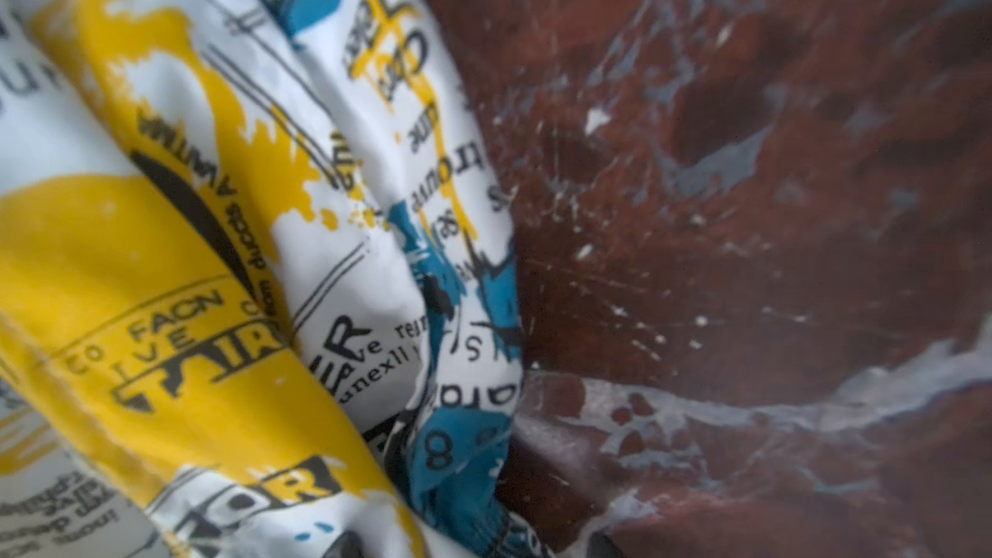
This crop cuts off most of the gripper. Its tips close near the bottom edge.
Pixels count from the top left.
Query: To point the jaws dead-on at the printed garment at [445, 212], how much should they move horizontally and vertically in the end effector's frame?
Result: 0.1 in left, 2.8 in up
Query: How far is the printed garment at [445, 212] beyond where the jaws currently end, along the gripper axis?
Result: about 0.8 in
